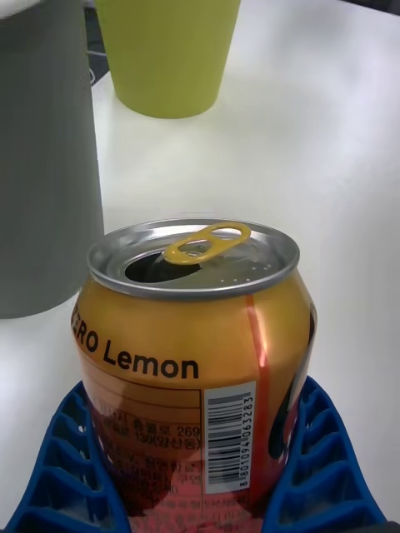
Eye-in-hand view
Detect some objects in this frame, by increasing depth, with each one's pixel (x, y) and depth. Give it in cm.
gray cup: [51, 213]; 21.5 cm
yellow-green cup: [167, 58]; 38.6 cm

